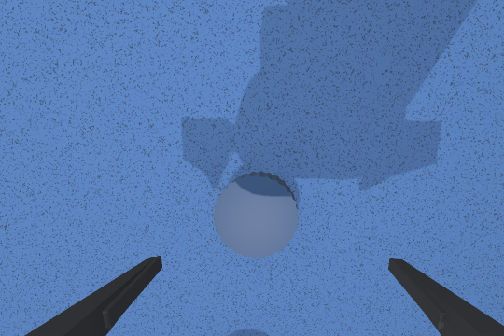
Input: fingertips to the cap, forward component along the gripper's pointing direction only? [millimetres]
Output: About 44 millimetres.
Input: Up-down offset from the TCP line to the cap, per the wrist camera? [millimetres]
Output: 5 millimetres up.
Input: The spot at pixel <16, 55>, left or right of the fingertips, and how much? [millimetres]
Output: 162 millimetres left.
Input: left/right distance from the fingertips to the cap
[millimetres]
Output: 12 millimetres left.
